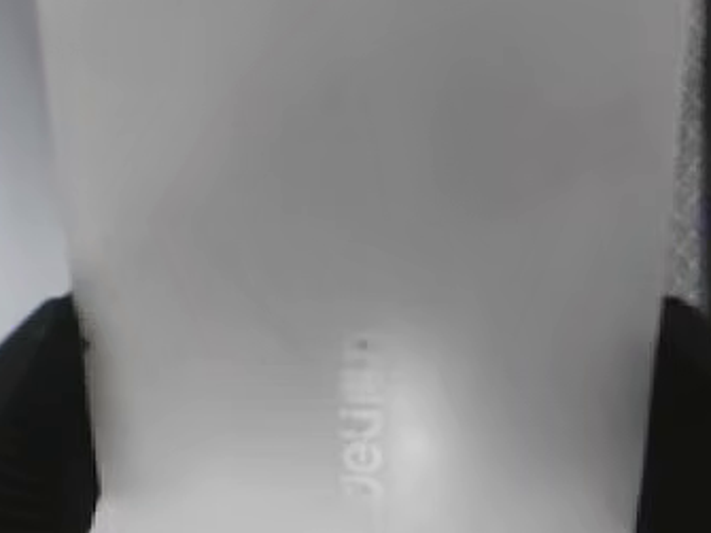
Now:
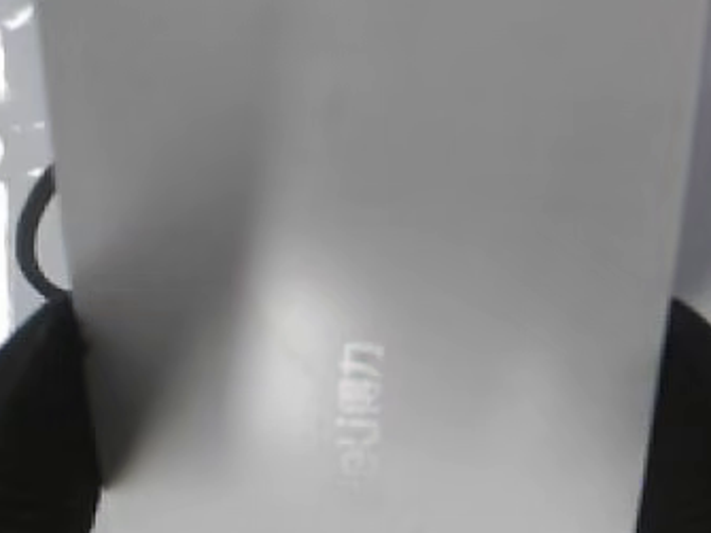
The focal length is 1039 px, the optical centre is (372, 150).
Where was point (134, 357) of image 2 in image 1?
moved
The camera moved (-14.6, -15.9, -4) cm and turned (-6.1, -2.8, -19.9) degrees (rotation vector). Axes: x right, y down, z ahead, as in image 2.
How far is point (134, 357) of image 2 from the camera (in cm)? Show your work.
Match in image 1: it moved, so can't triangulate
Estimated depth ~ 11.6 cm
